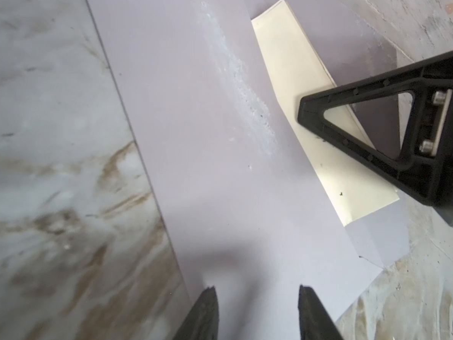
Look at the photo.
From the camera's view, which side of the letter at column 292, row 57 should I push, left or right, to slide it away from the envelope at column 175, row 77? Answer in JSON.
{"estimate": "left"}

A box must be placed so both the envelope at column 175, row 77 and the letter at column 292, row 57 are to its right in the image. Which one should it sit just beside, the letter at column 292, row 57 or the envelope at column 175, row 77? Answer in JSON.
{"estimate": "the envelope"}

